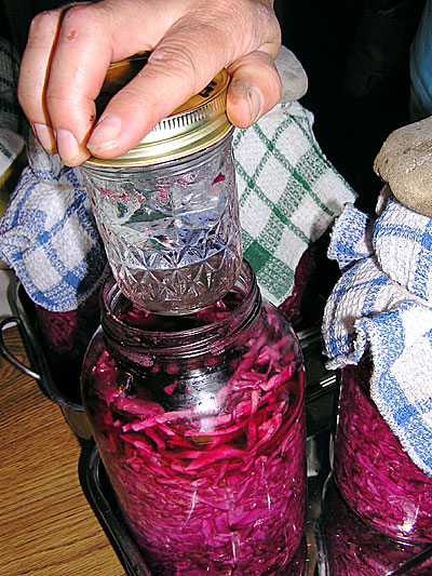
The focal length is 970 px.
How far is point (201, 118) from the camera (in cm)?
43.5
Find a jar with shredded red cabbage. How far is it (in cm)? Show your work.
Pixel: (67, 342)
Edge pixels: (62, 393), (95, 290)
Size in pixels = sqrt((95 - 62)^2 + (393 - 290)^2) = 108 px
Physical size ≈ 8.1 cm
Depth = focal length * physical size / size in pixels = 970 * 8.1 / 108 = 72.8 cm
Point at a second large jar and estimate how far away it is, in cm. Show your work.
Pixel: (201, 431)
Edge pixels: (110, 278), (238, 572)
Size in pixels = sqrt((238 - 110)^2 + (572 - 278)^2) = 321 px
Physical size ≈ 17.5 cm
Depth = focal length * physical size / size in pixels = 970 * 17.5 / 321 = 52.9 cm
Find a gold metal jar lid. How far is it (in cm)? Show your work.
Pixel: (173, 128)
Edge pixels: (99, 112), (227, 118)
Size in pixels = sqrt((227 - 99)^2 + (118 - 112)^2) = 128 px
Physical size ≈ 5.7 cm
Depth = focal length * physical size / size in pixels = 970 * 5.7 / 128 = 43.2 cm
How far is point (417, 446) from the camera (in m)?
0.522
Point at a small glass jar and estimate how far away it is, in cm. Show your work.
Pixel: (172, 209)
Edge pixels: (159, 312), (224, 70)
Size in pixels = sqrt((224 - 159)^2 + (312 - 70)^2) = 251 px
Physical size ≈ 12.5 cm
Depth = focal length * physical size / size in pixels = 970 * 12.5 / 251 = 48.3 cm
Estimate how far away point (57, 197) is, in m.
0.651
